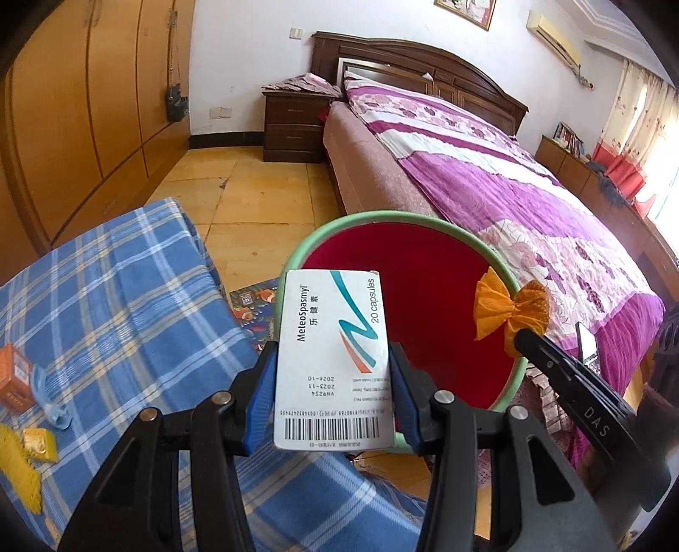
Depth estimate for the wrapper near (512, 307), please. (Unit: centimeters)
The wrapper near (512, 307) sits about 16.3 cm away.

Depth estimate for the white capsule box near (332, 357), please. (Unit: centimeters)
The white capsule box near (332, 357) sits about 10.6 cm away.

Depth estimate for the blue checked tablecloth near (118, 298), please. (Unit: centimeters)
The blue checked tablecloth near (118, 298) sits about 18.8 cm away.

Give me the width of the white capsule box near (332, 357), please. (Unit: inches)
About 1.8 in, judging by the image.

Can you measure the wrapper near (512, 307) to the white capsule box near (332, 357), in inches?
Estimated: 5.7 in.

